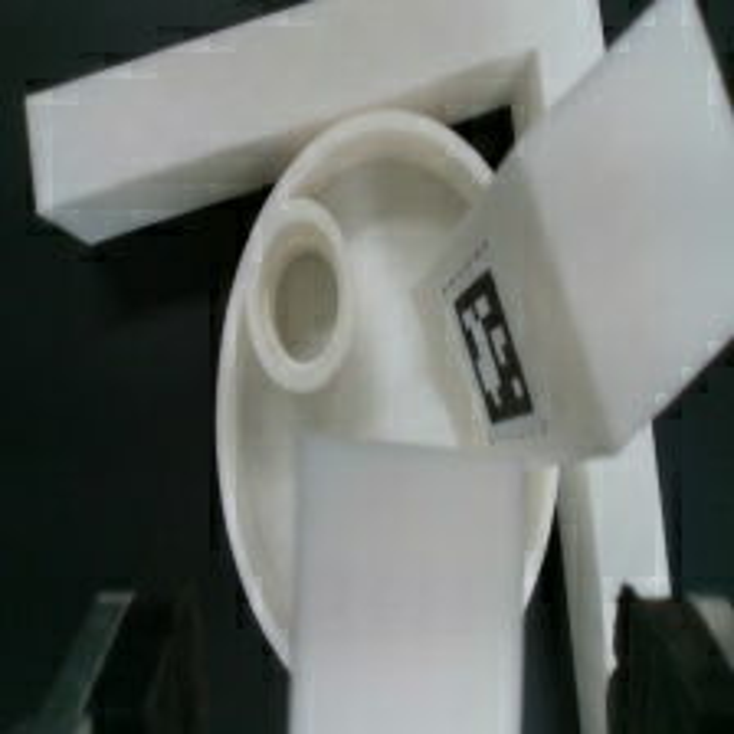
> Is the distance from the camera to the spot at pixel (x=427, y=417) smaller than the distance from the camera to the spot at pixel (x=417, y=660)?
No.
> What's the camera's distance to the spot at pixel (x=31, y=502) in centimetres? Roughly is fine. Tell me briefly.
Approximately 18 cm.
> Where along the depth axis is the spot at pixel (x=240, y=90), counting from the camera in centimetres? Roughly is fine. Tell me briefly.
Maybe 15 cm.
